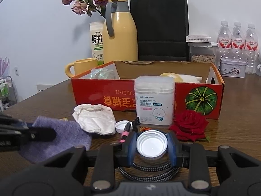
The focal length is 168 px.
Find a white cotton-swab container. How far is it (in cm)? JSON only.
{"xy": [155, 100], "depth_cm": 26.5}
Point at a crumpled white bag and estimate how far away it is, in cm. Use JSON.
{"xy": [95, 117], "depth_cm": 27.2}
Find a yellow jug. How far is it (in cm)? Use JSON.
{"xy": [119, 34], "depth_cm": 56.9}
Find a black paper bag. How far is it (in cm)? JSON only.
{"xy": [160, 25], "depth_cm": 65.1}
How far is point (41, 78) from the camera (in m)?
1.164
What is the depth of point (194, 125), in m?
0.238
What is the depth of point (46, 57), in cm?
106.3
